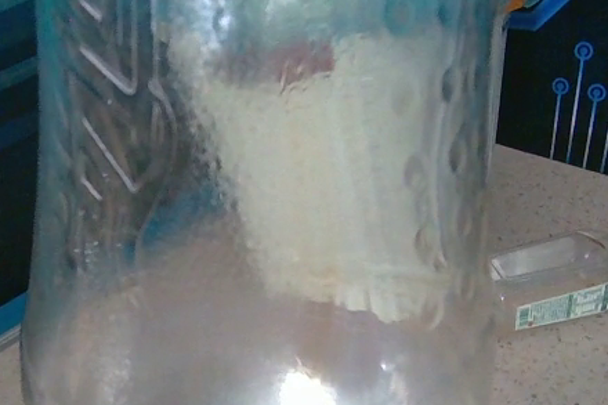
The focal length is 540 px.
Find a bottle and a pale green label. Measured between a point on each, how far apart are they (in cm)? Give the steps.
Bottle: at (574, 275), depth ≈ 42.1 cm
Pale green label: at (592, 302), depth ≈ 41.1 cm
Difference in the image plane ≈ 2.1 cm
Depth difference = 42.1 - 41.1 = 1.0 cm
Distance = √(difference in the image plane² + depth difference²) = √(2.1² + 1.0²) = 2.3 cm
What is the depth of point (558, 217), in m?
0.53
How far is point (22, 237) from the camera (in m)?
0.67
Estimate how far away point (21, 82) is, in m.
0.59
